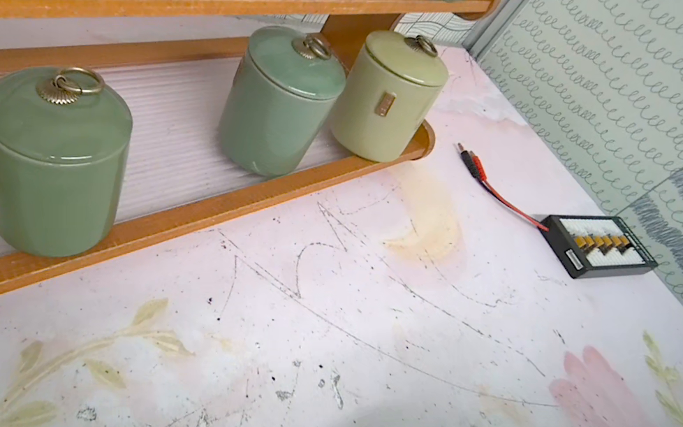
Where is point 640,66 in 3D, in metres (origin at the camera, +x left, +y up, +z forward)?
(-0.389, 0.187, 0.743)

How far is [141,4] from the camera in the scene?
0.20 m

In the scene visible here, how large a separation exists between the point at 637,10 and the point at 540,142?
20.1 centimetres

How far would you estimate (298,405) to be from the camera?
30.7 cm

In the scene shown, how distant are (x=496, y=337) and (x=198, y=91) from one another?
1.099 ft

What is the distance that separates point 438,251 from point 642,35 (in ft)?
1.56

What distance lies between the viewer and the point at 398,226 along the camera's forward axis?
1.542ft

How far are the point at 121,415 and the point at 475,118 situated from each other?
0.59 m

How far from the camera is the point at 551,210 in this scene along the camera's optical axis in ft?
2.09

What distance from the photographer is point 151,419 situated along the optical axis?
0.824ft

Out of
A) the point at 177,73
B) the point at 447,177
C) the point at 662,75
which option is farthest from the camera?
the point at 662,75

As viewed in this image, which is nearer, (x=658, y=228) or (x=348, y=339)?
(x=348, y=339)

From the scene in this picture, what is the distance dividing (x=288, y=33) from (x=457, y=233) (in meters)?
0.26

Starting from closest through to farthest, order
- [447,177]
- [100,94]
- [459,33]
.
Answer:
[100,94] → [447,177] → [459,33]

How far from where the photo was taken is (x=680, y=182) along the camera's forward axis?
72.3 centimetres

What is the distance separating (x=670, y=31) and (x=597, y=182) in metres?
0.20

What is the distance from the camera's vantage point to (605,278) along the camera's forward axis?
23.77 inches

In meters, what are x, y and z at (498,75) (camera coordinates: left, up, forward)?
(-0.256, 0.223, 0.894)

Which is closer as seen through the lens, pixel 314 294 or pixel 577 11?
pixel 314 294

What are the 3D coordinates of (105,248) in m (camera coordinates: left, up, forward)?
(0.146, -0.020, 0.266)

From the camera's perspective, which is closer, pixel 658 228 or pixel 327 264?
pixel 327 264

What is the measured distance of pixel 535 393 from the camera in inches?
17.02

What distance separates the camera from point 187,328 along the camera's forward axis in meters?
0.29
